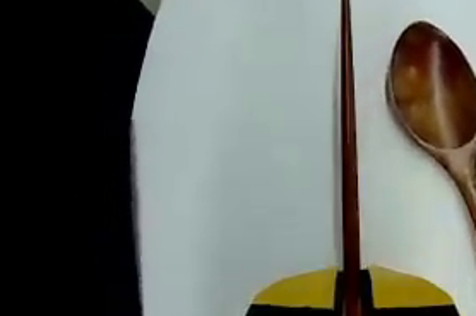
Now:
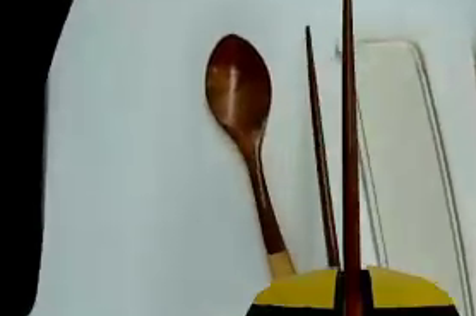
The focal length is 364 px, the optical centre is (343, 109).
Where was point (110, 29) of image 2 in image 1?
[229, 25]
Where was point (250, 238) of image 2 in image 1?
[468, 285]
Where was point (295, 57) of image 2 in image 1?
out of view
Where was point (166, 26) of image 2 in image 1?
[313, 16]
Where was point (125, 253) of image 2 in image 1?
out of view
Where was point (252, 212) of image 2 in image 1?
[470, 252]
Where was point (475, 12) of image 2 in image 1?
out of view
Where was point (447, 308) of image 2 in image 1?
on the gripper
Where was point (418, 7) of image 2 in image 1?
out of view
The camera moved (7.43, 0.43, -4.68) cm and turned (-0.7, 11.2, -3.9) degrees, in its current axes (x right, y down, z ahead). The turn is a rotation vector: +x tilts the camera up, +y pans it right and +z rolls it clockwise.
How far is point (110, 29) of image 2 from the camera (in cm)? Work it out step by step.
In image 1: (229, 25)
Lens distortion: too large to triangulate
Depth by eye ≈ 21.8 cm
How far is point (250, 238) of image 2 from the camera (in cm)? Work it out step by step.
In image 1: (468, 285)
Lens distortion: too large to triangulate
Depth by eye ≈ 19.4 cm
